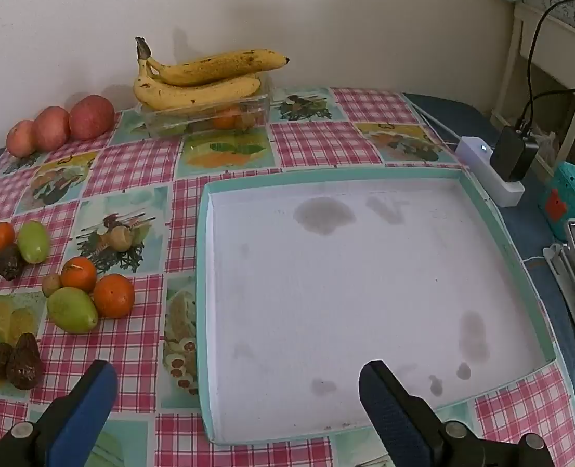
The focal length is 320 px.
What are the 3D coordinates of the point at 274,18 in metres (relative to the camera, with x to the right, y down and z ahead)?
(-0.006, -0.355, 0.438)

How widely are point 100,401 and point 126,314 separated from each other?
6.75 inches

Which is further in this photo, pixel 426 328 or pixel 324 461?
pixel 426 328

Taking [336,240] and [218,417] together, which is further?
[336,240]

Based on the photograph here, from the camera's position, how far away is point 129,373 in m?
0.204

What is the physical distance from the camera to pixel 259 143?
1.299 ft

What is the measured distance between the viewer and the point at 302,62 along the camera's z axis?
49.9cm

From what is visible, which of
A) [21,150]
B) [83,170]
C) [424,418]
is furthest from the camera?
[21,150]

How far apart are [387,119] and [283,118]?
165 millimetres

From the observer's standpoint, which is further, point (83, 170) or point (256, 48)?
point (256, 48)

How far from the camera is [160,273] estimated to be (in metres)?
0.267

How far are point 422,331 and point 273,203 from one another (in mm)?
186

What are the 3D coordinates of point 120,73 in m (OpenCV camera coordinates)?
(-0.275, -0.294, 0.455)

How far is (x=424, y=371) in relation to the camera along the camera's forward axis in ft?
0.702

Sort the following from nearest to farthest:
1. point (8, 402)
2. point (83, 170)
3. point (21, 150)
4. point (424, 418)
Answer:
point (424, 418), point (8, 402), point (83, 170), point (21, 150)

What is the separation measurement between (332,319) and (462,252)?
0.161m

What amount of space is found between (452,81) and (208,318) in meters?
0.632

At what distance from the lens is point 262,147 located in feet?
1.265

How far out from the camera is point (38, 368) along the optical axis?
0.180 meters

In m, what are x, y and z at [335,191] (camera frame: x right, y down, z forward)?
(0.051, -0.044, 0.331)

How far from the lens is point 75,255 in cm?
27.9

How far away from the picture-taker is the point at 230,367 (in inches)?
8.37

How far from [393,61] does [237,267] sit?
49.0 cm
